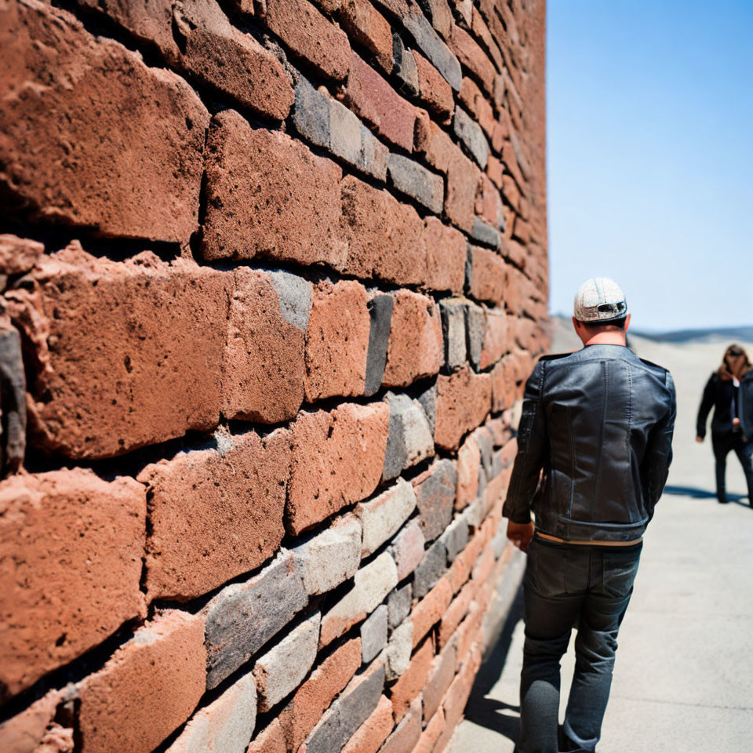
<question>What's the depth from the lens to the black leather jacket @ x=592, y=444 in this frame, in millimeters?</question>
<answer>3431</answer>
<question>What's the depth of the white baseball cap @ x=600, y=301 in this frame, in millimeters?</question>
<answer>3496</answer>
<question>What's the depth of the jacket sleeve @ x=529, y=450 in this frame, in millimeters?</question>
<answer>3587</answer>
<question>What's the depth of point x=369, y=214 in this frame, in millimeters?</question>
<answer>2975</answer>
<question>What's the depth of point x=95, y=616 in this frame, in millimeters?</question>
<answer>2134</answer>
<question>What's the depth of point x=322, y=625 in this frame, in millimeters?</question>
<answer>2790</answer>
